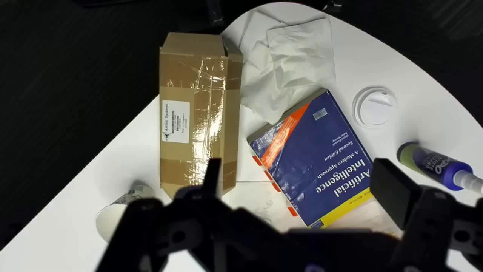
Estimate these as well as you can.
Real dimensions only: which is smaller, the small round white plastic lid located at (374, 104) or the blue book?
=> small round white plastic lid
Picture-wise, does getting the small round white plastic lid to the blue book require moving it down or up?
=> down
Which lateral direction should the small round white plastic lid be displaced in so that it is horizontally centred in the frame, the camera remaining stationary?
=> left
